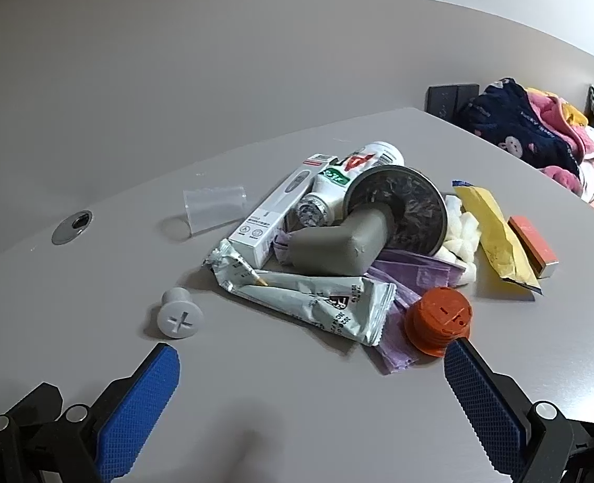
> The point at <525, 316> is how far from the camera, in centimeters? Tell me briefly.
The point at <525, 316> lies at roughly 19.5 centimeters from the camera.
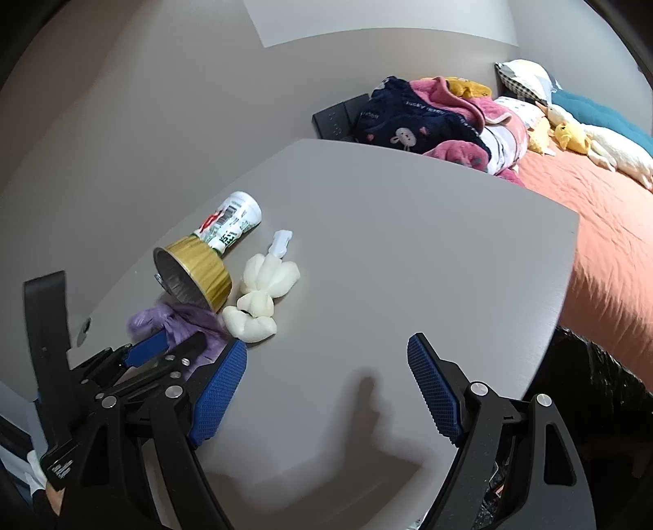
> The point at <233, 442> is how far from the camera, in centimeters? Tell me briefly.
The point at <233, 442> lies at roughly 13.2 centimeters from the camera.
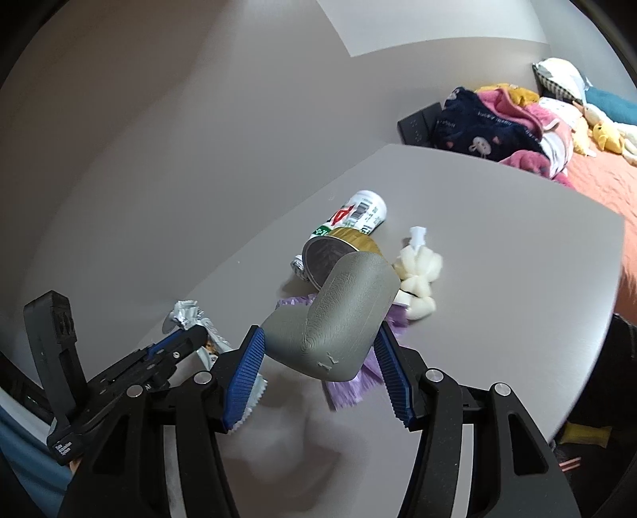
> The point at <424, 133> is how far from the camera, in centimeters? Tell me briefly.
The point at <424, 133> lies at roughly 50.0 centimeters from the camera.
